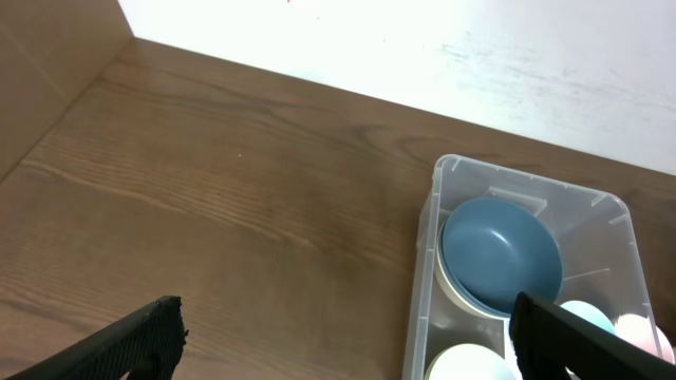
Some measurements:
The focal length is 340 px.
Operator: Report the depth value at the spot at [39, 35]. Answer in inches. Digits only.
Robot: 21.0
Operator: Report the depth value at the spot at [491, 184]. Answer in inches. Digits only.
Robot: 20.0
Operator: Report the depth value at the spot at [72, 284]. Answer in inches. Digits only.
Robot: 18.6
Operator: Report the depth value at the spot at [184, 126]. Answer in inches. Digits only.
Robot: 24.8
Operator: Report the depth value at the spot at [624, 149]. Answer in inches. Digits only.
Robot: 26.4
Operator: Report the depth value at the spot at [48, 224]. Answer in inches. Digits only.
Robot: 20.1
